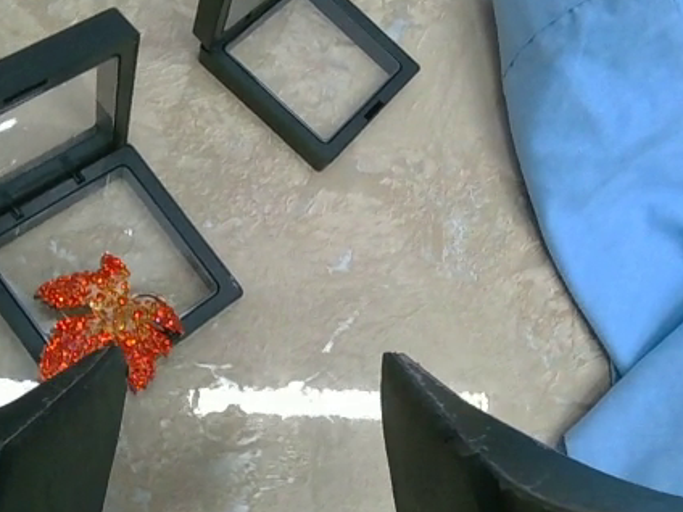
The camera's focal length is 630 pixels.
1. What distance is the open black box located at (2,70) from the camera at?
A: 0.15 m B: 0.25 m
A
2. What distance is the brooch located at (105,317) from the camera at?
A: 0.19 m B: 0.10 m
A
3. What distance is the spot at pixel (86,44) from the camera at?
A: 0.08 m B: 0.16 m
B
4. What distance is the spot at pixel (351,134) from the camera at?
A: 0.44 m B: 0.08 m C: 0.25 m D: 0.15 m
C
5. What distance is the spot at pixel (70,115) from the camera at?
A: 0.20 m B: 0.39 m C: 0.10 m D: 0.05 m
A
